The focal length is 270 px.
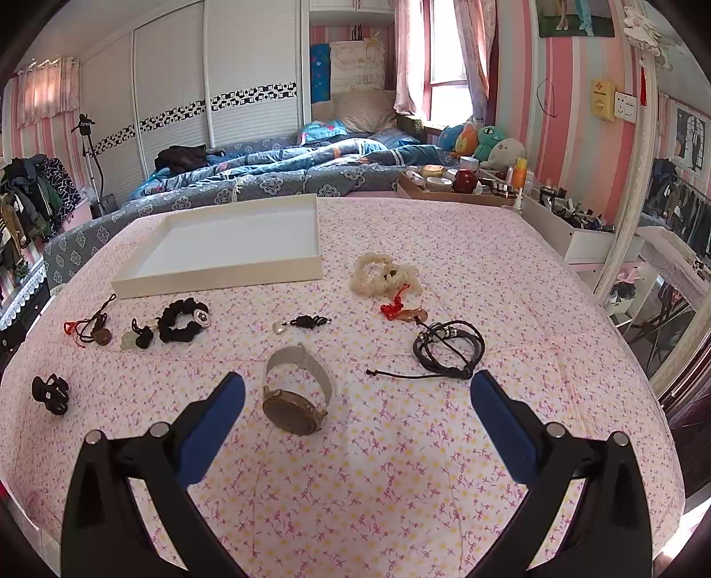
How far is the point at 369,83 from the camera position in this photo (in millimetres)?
2196

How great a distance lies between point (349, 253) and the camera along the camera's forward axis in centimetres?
39.7

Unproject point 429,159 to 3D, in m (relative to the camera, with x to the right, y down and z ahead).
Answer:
(0.323, -0.590, 1.085)

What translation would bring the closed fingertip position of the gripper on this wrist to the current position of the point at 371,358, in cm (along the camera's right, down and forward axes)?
(1.2, 2.5, 12.1)

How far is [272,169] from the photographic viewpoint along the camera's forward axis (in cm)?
136.1

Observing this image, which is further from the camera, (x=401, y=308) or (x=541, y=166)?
(x=541, y=166)

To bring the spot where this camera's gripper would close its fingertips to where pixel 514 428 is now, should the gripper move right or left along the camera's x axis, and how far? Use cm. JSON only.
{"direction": "right", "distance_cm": 4.7}

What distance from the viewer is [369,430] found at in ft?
0.63

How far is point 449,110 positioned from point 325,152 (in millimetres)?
1197

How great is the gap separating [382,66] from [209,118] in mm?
1854

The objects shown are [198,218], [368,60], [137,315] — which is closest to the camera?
[137,315]

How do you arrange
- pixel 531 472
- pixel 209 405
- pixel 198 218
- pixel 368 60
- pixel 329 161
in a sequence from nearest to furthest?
pixel 531 472 → pixel 209 405 → pixel 198 218 → pixel 329 161 → pixel 368 60

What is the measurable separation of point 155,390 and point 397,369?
239mm

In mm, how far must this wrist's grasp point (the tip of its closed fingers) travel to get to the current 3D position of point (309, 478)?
105

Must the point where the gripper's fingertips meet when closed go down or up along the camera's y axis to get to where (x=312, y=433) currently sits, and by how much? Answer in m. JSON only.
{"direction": "down", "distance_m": 0.069}

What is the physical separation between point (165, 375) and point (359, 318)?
0.714 ft

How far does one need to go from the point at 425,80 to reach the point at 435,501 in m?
2.73

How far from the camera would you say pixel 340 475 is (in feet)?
0.53

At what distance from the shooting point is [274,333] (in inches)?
10.76

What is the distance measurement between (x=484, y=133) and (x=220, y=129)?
250.3 cm

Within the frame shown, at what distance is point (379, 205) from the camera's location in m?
0.55

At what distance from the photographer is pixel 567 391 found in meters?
0.20

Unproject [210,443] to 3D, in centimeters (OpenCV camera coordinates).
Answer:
(-4.6, 4.8, 6.8)

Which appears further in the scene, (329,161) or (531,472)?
(329,161)

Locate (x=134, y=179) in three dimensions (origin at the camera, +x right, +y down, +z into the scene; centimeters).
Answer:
(-264.6, -133.6, 223.9)

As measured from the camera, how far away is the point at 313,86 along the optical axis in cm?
223.0
